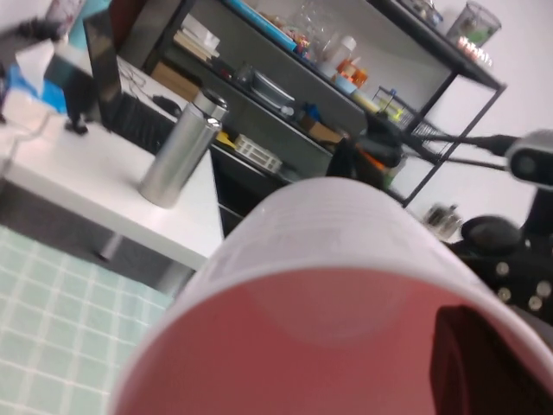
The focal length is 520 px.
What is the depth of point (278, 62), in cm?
268.5
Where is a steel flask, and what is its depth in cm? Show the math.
Pixel: (183, 153)
Edge pixels: (152, 203), (216, 94)
Apparent span = sqrt((216 - 152)^2 + (203 - 94)^2) = 126 px
Actual span ≈ 25.2 cm
Distance from the camera = focal length * actual span / apparent span = 520 * 25.2 / 126 = 104.0 cm
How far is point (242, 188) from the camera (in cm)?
274.5
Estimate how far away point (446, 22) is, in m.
2.694
